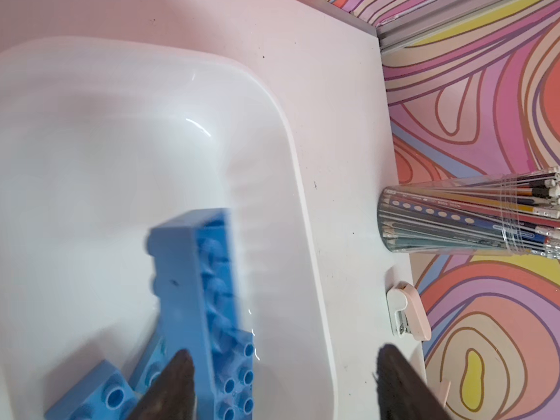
Q: If the gripper moves right in the camera's view, relative to the light blue studded plastic brick at <93, 408> is it heading away from it or toward it?
A: away from it
Q: In photo terms, if a rope tied to the light blue studded plastic brick at <93, 408> is pulled leftwards, does the light blue studded plastic brick at <93, 408> move away from the centre or toward the centre?
A: away from the centre
